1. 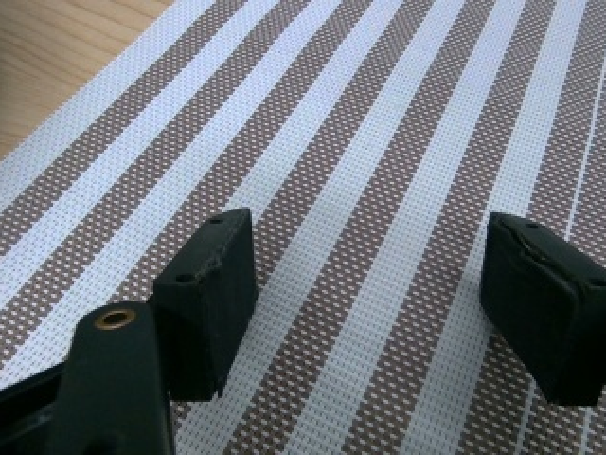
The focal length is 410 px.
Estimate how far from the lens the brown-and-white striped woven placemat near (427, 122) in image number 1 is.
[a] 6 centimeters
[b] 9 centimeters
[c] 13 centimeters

c

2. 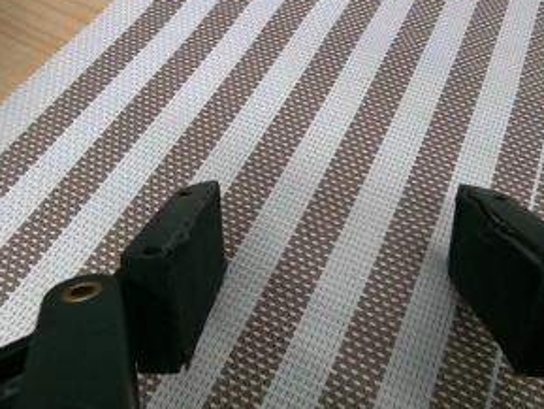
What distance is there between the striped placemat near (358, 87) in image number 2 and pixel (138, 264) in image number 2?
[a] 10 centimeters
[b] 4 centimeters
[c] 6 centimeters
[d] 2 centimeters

a

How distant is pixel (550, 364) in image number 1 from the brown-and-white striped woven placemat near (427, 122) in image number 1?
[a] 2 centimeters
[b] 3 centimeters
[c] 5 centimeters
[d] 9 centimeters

d

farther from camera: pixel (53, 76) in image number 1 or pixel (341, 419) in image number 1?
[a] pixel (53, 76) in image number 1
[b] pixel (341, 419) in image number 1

a

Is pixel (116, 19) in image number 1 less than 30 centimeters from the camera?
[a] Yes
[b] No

a

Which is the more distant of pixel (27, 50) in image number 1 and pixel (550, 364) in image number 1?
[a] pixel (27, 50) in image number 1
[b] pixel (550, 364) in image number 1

a

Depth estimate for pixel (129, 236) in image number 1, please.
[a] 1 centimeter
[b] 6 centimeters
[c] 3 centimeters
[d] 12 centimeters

d

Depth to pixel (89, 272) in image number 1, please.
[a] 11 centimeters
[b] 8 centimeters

a

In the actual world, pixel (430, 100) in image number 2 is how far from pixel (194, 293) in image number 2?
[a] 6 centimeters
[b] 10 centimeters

b

